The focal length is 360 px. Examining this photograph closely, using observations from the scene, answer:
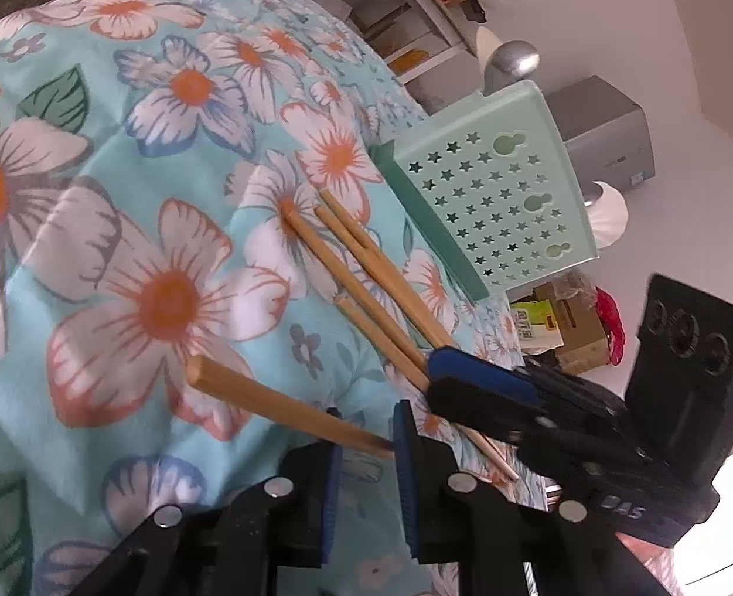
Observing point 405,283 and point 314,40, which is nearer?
point 405,283

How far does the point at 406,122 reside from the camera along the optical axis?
395 mm

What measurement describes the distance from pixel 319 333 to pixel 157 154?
3.15 inches

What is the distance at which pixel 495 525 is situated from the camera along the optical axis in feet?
0.19

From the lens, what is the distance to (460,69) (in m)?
1.91

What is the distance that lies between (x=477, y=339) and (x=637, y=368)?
15.1 centimetres

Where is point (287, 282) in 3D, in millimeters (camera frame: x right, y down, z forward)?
(-26, -5, 119)

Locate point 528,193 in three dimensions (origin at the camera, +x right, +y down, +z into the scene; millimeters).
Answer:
(126, -84, 254)

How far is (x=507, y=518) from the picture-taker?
59 mm

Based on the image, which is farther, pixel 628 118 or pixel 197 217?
pixel 628 118

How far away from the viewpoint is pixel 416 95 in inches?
80.17

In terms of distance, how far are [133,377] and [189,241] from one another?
0.04 m

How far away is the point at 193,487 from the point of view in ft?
0.22

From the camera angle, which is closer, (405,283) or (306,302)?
(306,302)

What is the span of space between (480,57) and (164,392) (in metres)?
0.28

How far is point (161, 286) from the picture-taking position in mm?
79

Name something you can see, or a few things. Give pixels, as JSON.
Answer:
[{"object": "tabletop", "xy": [40, 452]}]

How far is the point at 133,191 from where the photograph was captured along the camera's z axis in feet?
0.26
